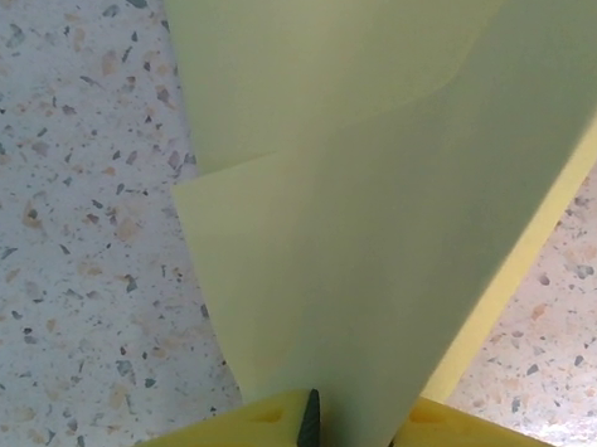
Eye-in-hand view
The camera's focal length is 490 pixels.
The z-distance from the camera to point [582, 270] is 3.9 in.
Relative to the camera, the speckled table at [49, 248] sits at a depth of 4.3 in.
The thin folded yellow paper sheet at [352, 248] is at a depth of 4.0 in.
